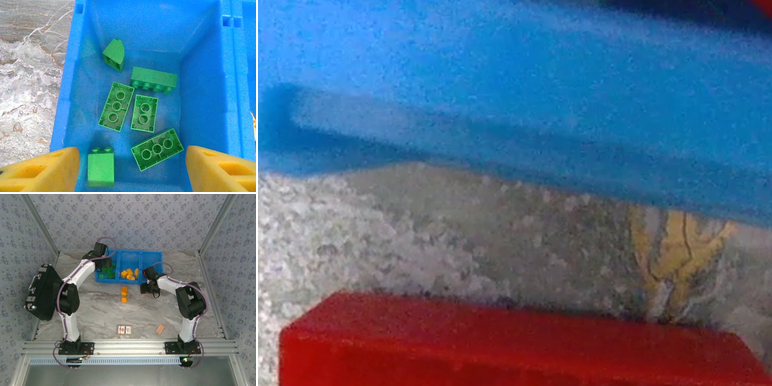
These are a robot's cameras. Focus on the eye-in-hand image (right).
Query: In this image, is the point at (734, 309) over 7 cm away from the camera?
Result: Yes.
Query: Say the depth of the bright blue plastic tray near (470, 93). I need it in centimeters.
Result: Approximately 5 cm.
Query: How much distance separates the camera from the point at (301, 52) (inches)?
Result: Approximately 2 in.
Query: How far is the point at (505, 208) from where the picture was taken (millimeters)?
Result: Approximately 101 mm.
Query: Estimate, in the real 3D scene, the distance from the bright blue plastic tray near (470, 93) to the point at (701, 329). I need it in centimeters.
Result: Approximately 7 cm.
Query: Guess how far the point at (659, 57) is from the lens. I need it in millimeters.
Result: Approximately 44 mm.
